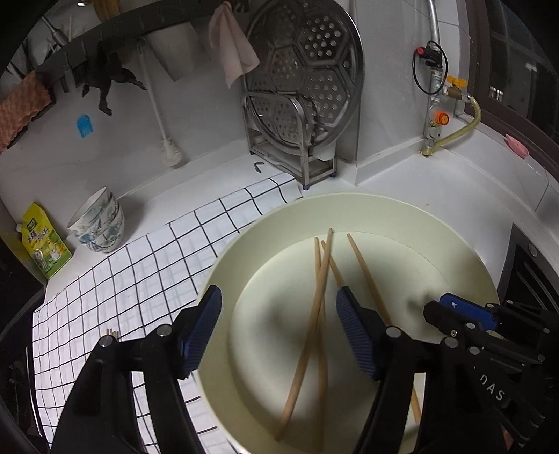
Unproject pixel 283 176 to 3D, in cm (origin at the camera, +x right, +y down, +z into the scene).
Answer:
(0.8, -10.2, 36.5)

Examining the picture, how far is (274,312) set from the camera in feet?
0.69

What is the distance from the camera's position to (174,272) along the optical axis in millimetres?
288

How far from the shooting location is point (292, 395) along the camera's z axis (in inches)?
5.95

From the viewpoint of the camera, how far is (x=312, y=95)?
0.27 m

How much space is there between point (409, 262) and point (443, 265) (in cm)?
4.8

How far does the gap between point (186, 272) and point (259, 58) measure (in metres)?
0.41

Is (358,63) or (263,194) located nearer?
(358,63)

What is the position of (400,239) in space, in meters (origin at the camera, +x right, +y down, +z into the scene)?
(0.159, 0.007, 0.248)

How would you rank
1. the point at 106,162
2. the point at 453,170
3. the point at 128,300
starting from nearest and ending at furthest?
the point at 128,300, the point at 106,162, the point at 453,170

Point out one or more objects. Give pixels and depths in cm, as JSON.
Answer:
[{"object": "plate", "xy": [402, 217], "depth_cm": 23.1}]

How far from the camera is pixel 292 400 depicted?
0.15m

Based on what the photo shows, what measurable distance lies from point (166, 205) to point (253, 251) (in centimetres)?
28.9

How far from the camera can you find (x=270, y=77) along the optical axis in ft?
1.05

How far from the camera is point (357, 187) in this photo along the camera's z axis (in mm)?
381

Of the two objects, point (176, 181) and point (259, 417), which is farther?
point (176, 181)

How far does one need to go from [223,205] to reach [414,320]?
31.6 cm

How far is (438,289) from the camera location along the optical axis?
197 mm
